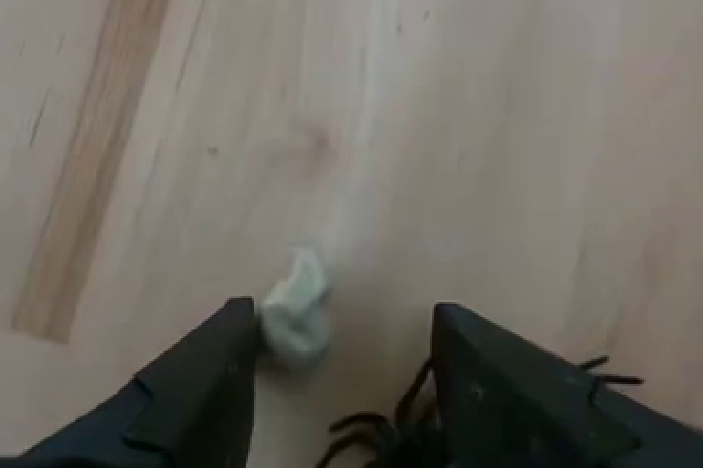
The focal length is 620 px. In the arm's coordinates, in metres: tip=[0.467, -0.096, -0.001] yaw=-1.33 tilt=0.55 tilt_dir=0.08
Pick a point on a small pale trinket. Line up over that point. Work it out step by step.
Small pale trinket: at (298, 302)
Going straight down, the gripper lands at: (344, 329)
Gap right in the image ≈ -0.008 m
Gap up in the image ≈ 0.004 m
Image right, in the arm's axes = (cos(yaw), sin(yaw)) = (cos(-1.33), sin(-1.33)) = (0.238, -0.971)
Image up, in the arm's axes = (-sin(yaw), cos(yaw)) = (0.971, 0.238)
Move = gap right · image right + gap up · image up = -0.008 · (0.238, -0.971) + 0.004 · (0.971, 0.238) = (0.002, 0.009) m
New position = tip + move = (0.467, -0.096) + (0.002, 0.009) = (0.469, -0.087) m
Length of the move = √(0.002² + 0.009²) = 0.009 m
Lined up before moving (within 0.02 m)? 0.009 < 0.02, so yes
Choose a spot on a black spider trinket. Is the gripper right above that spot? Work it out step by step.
Black spider trinket: at (409, 457)
Going straight down, the gripper lands at: (344, 329)
Gap right in the image ≈ 0.011 m
Gap up in the image ≈ -0.022 m
Image right, in the arm's axes = (cos(yaw), sin(yaw)) = (cos(-1.33), sin(-1.33)) = (0.238, -0.971)
Image up, in the arm's axes = (-sin(yaw), cos(yaw)) = (0.971, 0.238)
Move = gap right · image right + gap up · image up = 0.011 · (0.238, -0.971) + (-0.022) · (0.971, 0.238) = (-0.019, -0.016) m
New position = tip + move = (0.467, -0.096) + (-0.019, -0.016) = (0.448, -0.112) m
Length of the move = √((-0.019)² + (-0.016)²) = 0.025 m
Lined up (within 0.02 m)? 0.025 ≥ 0.02, so no
